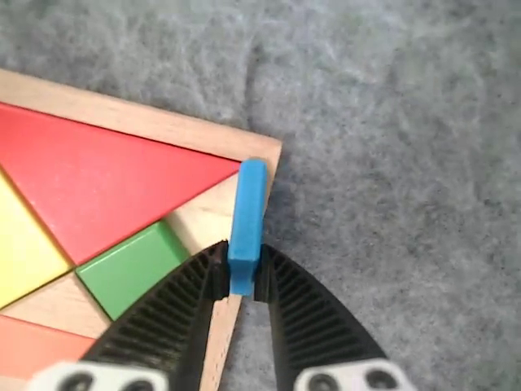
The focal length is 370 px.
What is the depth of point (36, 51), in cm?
12.8
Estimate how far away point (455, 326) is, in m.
0.15
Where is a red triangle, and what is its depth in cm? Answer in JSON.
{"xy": [105, 175], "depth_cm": 12.6}
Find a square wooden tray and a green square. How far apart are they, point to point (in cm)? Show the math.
Square wooden tray: pixel (155, 121), depth ≈ 12.1 cm
Green square: pixel (130, 270), depth ≈ 13.5 cm
Difference across the image ≈ 5.3 cm
Depth difference = 13.5 − 12.1 = 1.4 cm
Straight-line distance = √(difference across the image² + depth difference²) = √(5.3² + 1.4²) = 5.5 cm
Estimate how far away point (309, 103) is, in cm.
13.1
